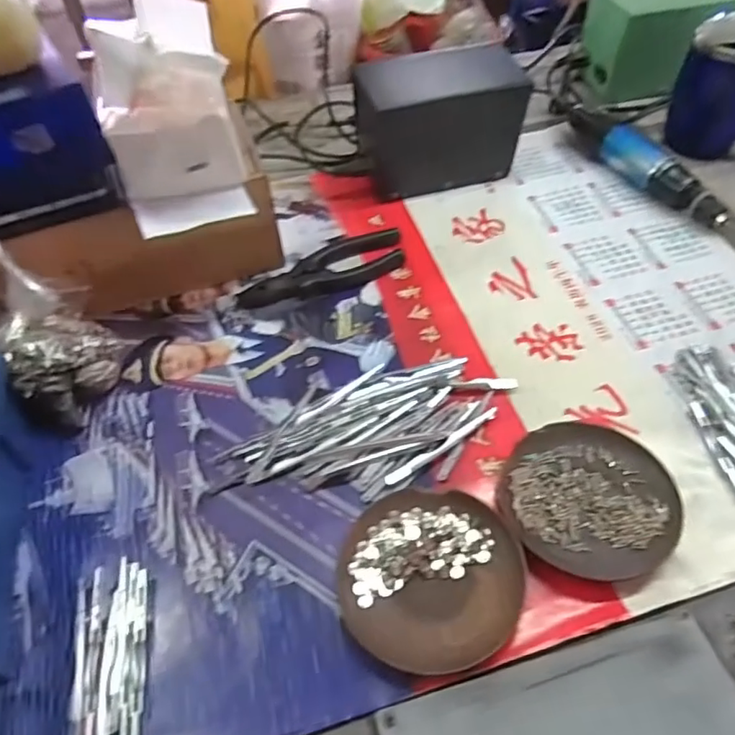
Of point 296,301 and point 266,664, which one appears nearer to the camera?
point 266,664

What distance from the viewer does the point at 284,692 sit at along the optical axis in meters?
0.32

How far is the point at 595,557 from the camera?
1.138ft

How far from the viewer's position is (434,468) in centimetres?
40.4

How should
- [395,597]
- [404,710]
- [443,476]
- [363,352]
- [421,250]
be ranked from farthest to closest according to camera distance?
[421,250], [363,352], [443,476], [395,597], [404,710]

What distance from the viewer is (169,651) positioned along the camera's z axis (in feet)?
1.11

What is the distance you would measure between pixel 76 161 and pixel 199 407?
0.20 m

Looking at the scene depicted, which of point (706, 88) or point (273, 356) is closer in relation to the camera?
point (273, 356)

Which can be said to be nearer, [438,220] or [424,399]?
[424,399]

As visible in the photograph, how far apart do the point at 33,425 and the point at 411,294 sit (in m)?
0.33

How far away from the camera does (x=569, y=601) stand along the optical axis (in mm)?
345

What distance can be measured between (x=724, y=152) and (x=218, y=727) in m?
0.75

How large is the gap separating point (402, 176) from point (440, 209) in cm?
5.4

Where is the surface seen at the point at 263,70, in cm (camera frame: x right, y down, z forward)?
(-13.6, -39.3, 78.8)

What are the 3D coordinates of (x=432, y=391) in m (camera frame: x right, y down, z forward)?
(0.051, 0.019, 0.441)

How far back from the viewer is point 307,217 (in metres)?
0.60

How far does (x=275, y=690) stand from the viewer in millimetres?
320

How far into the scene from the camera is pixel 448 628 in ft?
1.07

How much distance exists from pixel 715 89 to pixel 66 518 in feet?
2.42

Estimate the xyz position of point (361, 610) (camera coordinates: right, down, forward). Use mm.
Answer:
(-4, 147, 335)

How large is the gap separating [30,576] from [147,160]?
303 millimetres

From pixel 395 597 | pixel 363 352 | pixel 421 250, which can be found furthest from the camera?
pixel 421 250

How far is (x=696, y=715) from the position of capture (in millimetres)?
290
